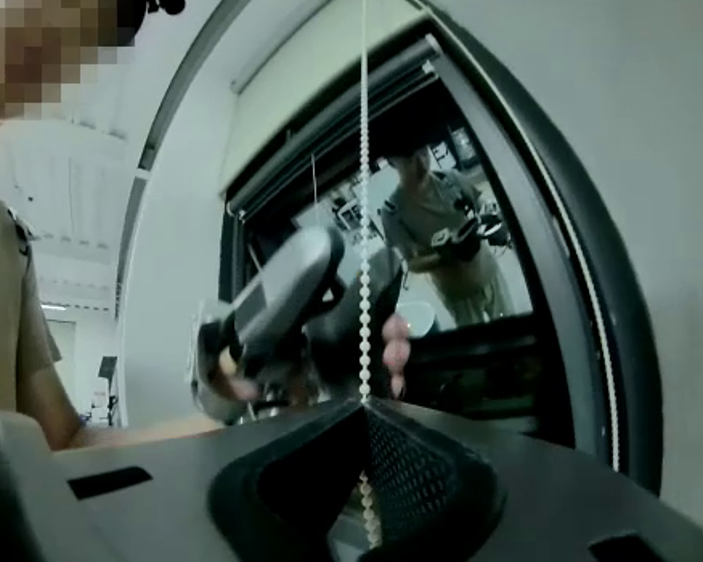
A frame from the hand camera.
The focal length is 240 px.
Between pixel (x=585, y=248) and pixel (x=214, y=416), the object deeper in the scene is pixel (x=585, y=248).
The distance from the camera to pixel (x=174, y=90) is 925 mm.
Measured in 3D, the distance from pixel (x=585, y=248) to pixel (x=214, y=416) is 337 mm.
Measured from the camera, the farther of pixel (x=517, y=403) and pixel (x=203, y=101) is pixel (x=203, y=101).
Pixel (x=265, y=166) appears at a camera distance of 616 mm.
The camera is separated from pixel (x=310, y=180) by 600 mm.
Taking depth into account, pixel (x=203, y=101) and pixel (x=310, y=180) are 670 mm apart.
